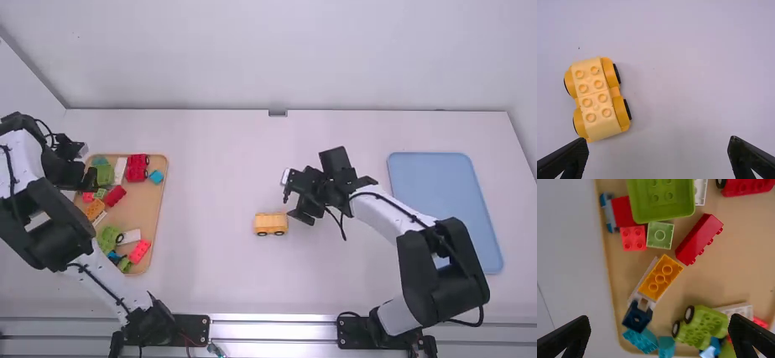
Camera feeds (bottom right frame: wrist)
To get the tool pointing straight at the red wheeled block @ (745, 187), which way do I go and by how much? In inches, please. Number only. Positive means left and down.

[-3.7, -3.3]

What is the remaining forward travel for the fingers to reach the red wheeled block @ (745, 187)? In inches, please. Number only.

4.5

